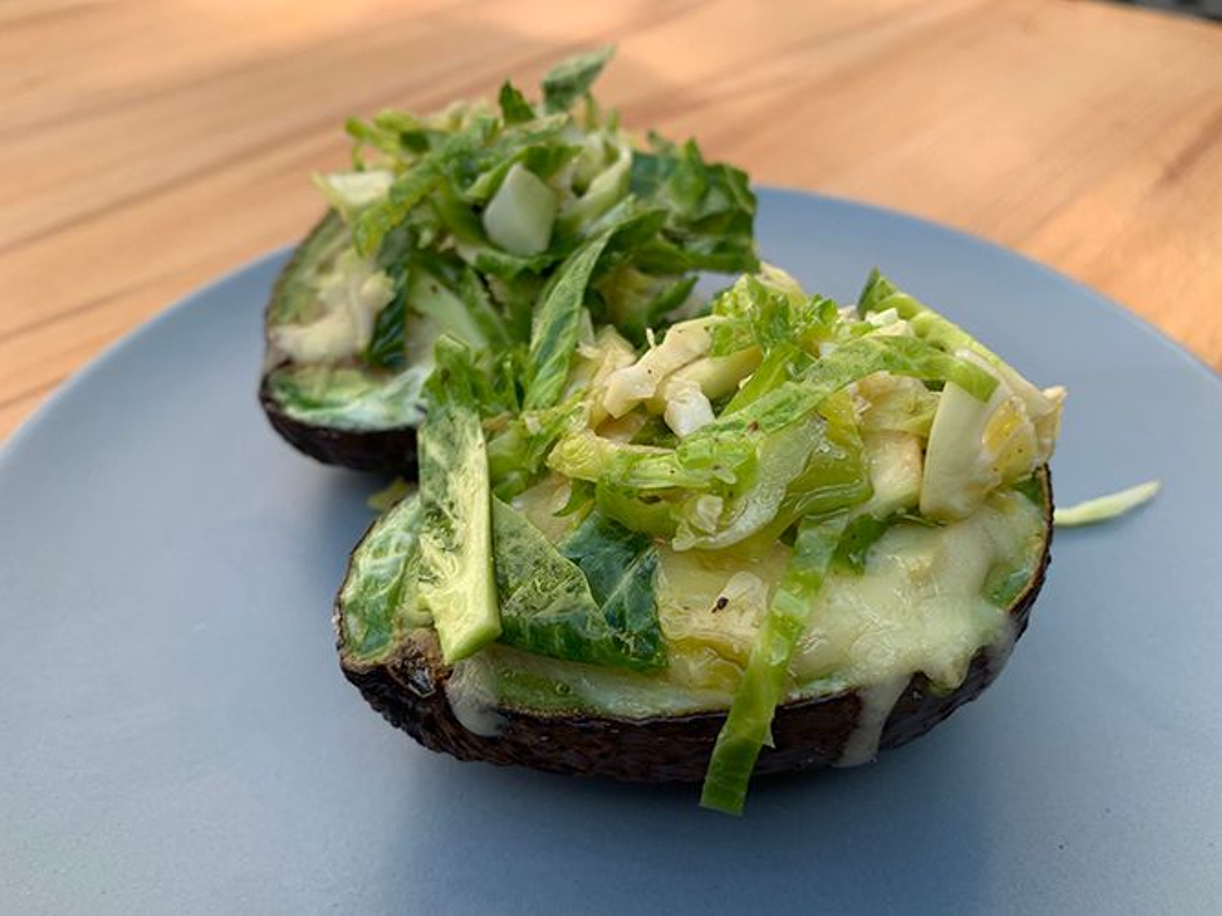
Okay, the surface at (867, 687) versus the surface at (81, 621): which one's closer to the camera? Tell me briefly.
the surface at (867, 687)

Length of the straight line joining the chopped green leaf at pixel (455, 510) and the baked avocado half at pixel (709, 548), in millimeters? Tell me briefly.
Somewhere around 41 millimetres.

Please report the distance between the lens and the surface at (539, 204). (Unit: millimeters) Tell me briefly.
Roughly 334 millimetres from the viewpoint.

